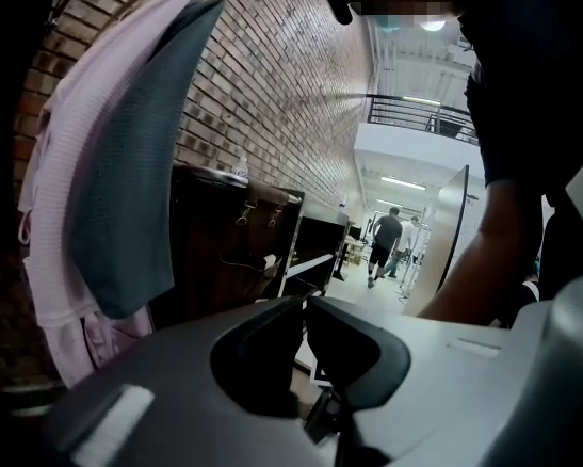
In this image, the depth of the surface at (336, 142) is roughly 75.1 inches.
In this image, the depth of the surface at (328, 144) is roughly 67.6 inches.
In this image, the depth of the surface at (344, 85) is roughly 61.8 inches.
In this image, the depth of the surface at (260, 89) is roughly 27.0 inches.
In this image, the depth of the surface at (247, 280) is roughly 15.5 inches.
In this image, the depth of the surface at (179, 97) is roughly 5.9 inches.
